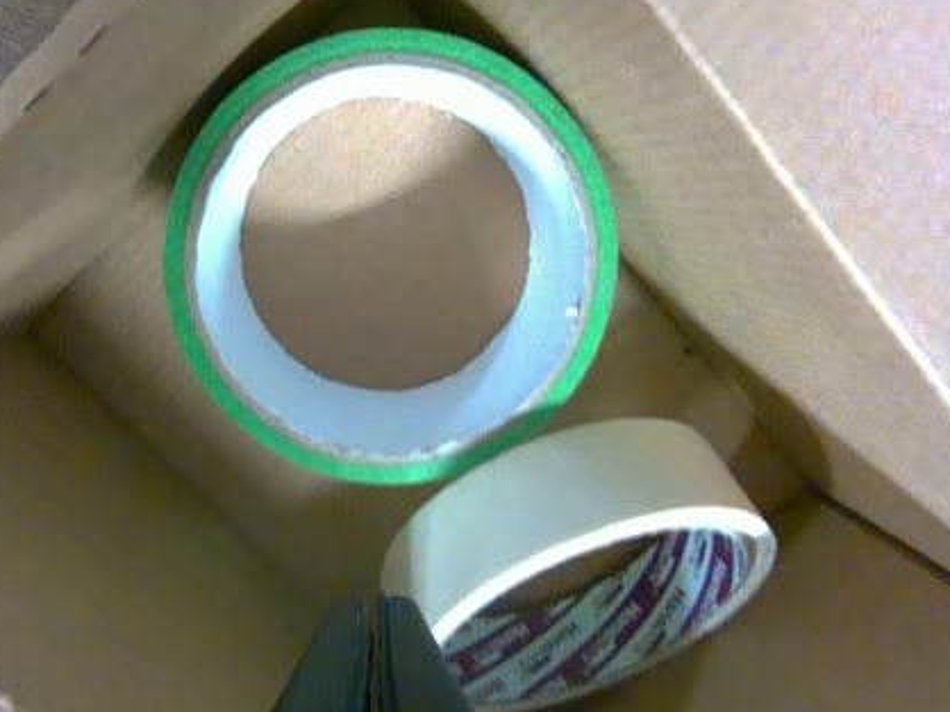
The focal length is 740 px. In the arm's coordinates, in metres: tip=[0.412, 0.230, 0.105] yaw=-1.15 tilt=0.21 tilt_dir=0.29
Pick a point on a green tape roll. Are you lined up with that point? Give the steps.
Green tape roll: at (371, 437)
Spot straight below the gripper: (369, 433)
Gap right in the picture ≈ 0.001 m
Gap up in the picture ≈ -0.003 m
Picture right, in the arm's axes = (cos(yaw), sin(yaw)) = (cos(-1.15), sin(-1.15)) = (0.408, -0.913)
Picture up, in the arm's axes = (-sin(yaw), cos(yaw)) = (0.913, 0.408)
Move = gap right × picture right + gap up × picture up = 0.001 × (0.408, -0.913) + (-0.003) × (0.913, 0.408) = (-0.002, -0.002) m
Target = tip + move = (0.412, 0.230) + (-0.002, -0.002) = (0.410, 0.228) m
Distance to move = √((-0.002)² + (-0.002)²) = 0.003 m
Lined up (within 0.02 m)? 0.003 < 0.02, so yes
